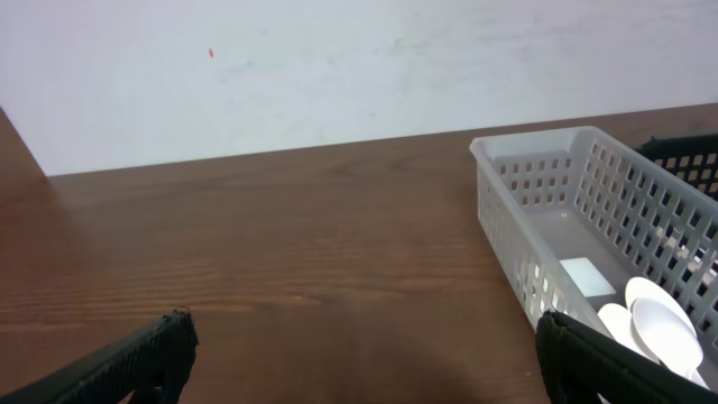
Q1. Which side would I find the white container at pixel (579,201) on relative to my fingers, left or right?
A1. For alignment with the white container at pixel (579,201), the direction of travel is right.

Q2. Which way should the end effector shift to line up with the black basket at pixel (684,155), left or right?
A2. The black basket at pixel (684,155) lies to the gripper's right.

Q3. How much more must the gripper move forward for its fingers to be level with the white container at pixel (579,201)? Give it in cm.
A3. In the gripper's forward direction, the gap from the tips to the white container at pixel (579,201) measures 27.3 centimetres.

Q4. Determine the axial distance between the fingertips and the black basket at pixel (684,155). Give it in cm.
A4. Only counting the approach direction, the black basket at pixel (684,155) is forward of the fingertip plane by 25.1 centimetres.

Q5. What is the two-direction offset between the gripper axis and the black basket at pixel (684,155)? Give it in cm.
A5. To center the black basket at pixel (684,155) on the tool axis, the gripper moves 30.0 centimetres to the right and 3.6 centimetres down.

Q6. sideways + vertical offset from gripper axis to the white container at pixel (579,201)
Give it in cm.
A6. In the gripper's own frame, pointing the fingers straight at the white container at pixel (579,201) calls for a shift of 22.8 centimetres to the right and 9.4 centimetres down.

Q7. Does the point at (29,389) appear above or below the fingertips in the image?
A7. In the image, the point at (29,389) is below the fingertips.

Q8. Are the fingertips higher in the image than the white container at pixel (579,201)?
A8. No.

